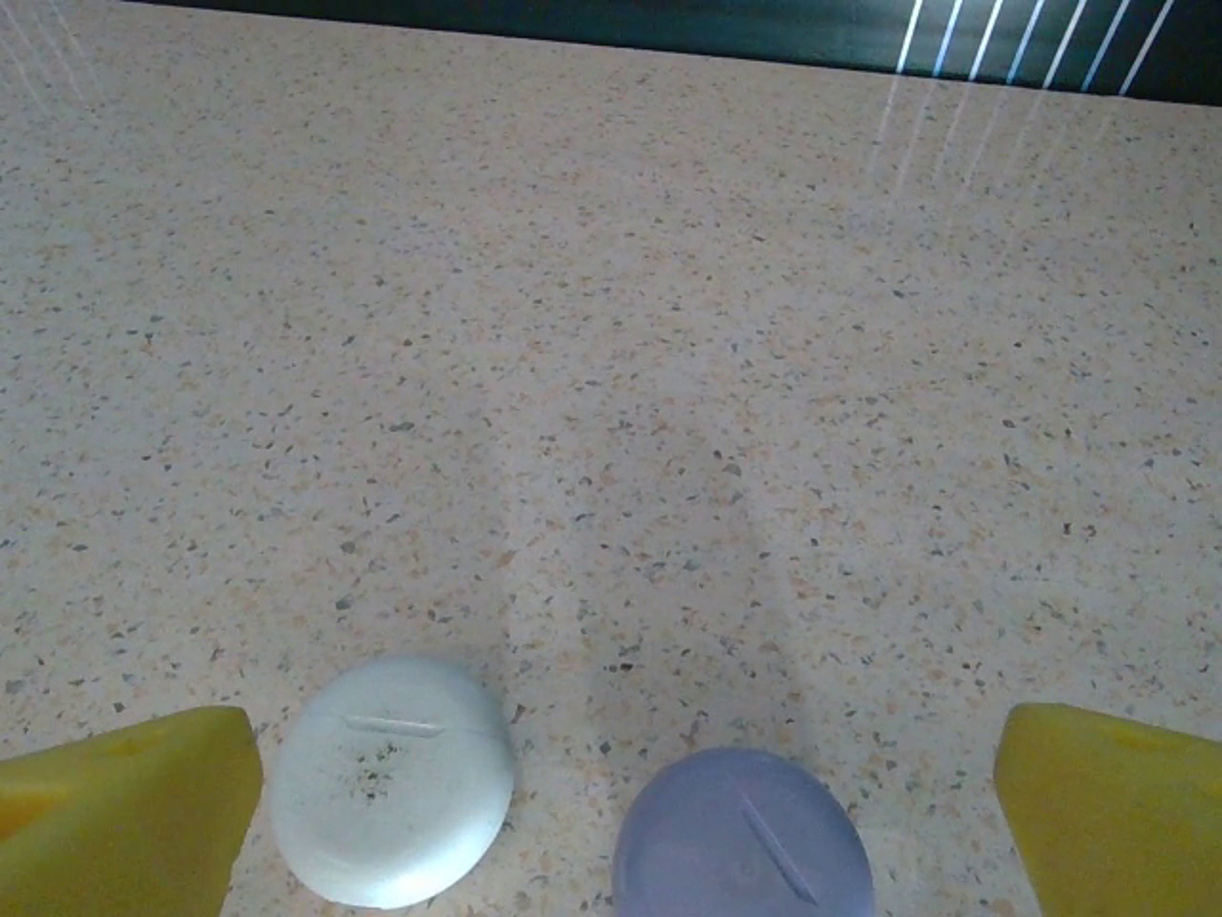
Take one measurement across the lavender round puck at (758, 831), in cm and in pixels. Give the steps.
Physical span ≈ 4.6 cm
Endpoints: (621, 831), (856, 831)
Apparent span = 856 - 621 = 235 px
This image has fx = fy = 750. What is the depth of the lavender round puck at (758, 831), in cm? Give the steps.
Distance from the camera = focal length × physical span / apparent span = 750 × 4.6 / 235 = 14.7 cm
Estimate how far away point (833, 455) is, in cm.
22.5
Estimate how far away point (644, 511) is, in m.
0.212
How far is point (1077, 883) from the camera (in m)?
0.079
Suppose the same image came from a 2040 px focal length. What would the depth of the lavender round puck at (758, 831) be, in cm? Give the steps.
Distance from the camera = focal length × physical span / apparent span = 2040 × 4.6 / 235 = 39.9 cm
